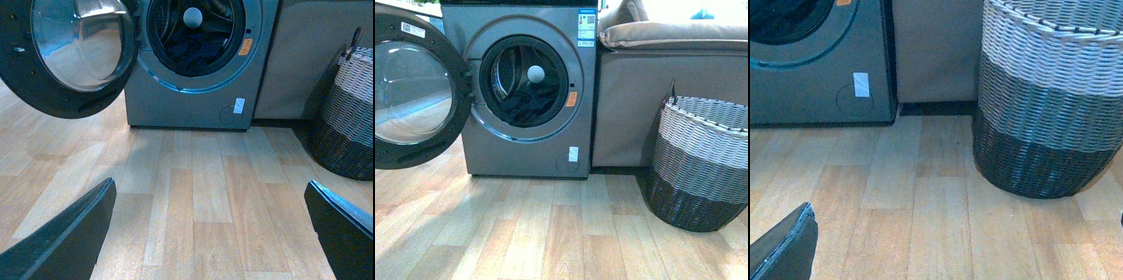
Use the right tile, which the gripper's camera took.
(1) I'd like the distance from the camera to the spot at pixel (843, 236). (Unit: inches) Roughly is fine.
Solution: Approximately 32 inches.
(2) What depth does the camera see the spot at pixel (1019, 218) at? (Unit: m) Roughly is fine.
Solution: Approximately 0.86 meters.
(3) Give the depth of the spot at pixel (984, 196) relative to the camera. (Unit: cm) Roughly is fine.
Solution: Approximately 93 centimeters.
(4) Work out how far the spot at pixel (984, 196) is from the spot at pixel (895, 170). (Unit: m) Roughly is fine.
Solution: Approximately 0.24 meters.
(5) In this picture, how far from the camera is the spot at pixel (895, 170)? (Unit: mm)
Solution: Approximately 993 millimeters.
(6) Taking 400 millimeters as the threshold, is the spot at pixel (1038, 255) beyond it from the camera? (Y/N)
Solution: Y.
